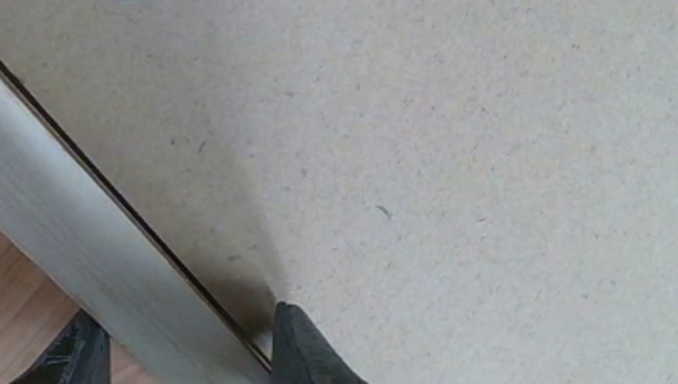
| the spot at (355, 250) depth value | 16.5 centimetres |
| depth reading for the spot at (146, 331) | 15.0 centimetres |
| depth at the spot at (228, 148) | 14.4 centimetres |
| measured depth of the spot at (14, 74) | 12.2 centimetres |
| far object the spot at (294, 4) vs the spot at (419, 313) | the spot at (419, 313) |
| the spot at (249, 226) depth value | 15.2 centimetres |
